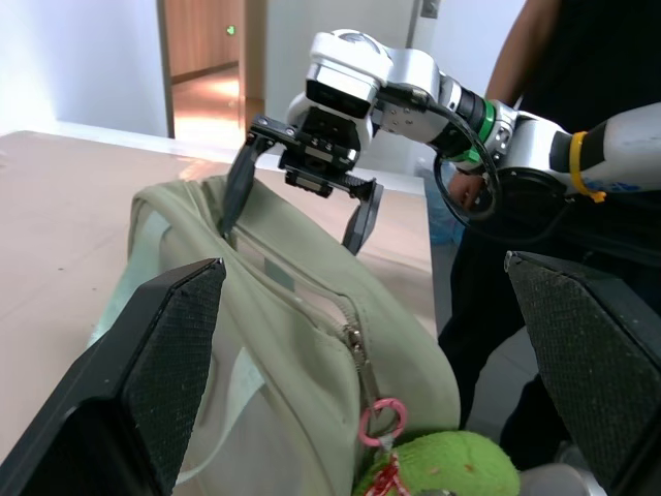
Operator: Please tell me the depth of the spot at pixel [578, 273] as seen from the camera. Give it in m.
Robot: 0.077
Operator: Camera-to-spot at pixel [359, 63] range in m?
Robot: 0.251
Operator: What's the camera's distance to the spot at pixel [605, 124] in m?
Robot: 0.343
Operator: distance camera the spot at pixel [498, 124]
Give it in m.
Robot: 0.371
